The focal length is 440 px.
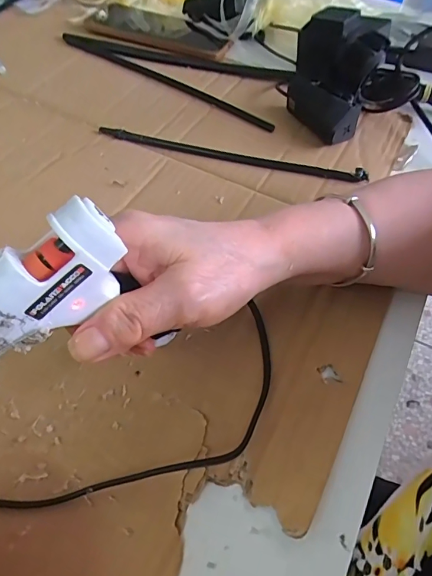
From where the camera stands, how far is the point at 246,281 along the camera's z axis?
211mm

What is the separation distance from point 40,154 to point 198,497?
1.025 feet

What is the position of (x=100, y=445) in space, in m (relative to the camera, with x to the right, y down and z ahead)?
(-0.064, 0.087, 0.242)

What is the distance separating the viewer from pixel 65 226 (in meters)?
0.163

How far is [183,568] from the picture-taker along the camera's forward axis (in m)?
0.216

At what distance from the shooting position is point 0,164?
1.247 feet

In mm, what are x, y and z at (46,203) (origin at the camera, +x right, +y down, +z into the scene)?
(-137, -68, 354)

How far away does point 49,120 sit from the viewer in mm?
420

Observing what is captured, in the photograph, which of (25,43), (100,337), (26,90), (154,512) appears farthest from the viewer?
(25,43)

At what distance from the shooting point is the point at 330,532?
22.9cm

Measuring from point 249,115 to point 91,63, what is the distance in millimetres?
198

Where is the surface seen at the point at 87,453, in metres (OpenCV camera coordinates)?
(-0.070, 0.090, 0.239)

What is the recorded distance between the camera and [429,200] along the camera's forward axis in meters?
0.271

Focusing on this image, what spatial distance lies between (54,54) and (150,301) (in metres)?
0.437

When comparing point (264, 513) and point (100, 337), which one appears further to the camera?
point (264, 513)

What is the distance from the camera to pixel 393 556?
25.1 centimetres

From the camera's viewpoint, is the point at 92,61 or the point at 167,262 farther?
the point at 92,61

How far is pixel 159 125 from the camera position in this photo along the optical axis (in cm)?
43.9

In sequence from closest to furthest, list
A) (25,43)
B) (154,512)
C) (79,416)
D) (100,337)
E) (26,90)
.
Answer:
(100,337) → (154,512) → (79,416) → (26,90) → (25,43)

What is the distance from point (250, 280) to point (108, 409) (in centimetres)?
11.6

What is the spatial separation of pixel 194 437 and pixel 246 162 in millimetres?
246

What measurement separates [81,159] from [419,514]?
35.6cm

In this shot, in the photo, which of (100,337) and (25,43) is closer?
(100,337)
